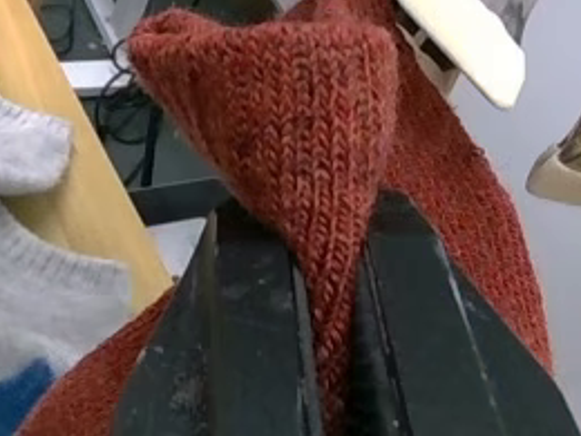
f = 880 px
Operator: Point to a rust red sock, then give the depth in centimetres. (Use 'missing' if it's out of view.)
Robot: 351,159, 7.8 centimetres
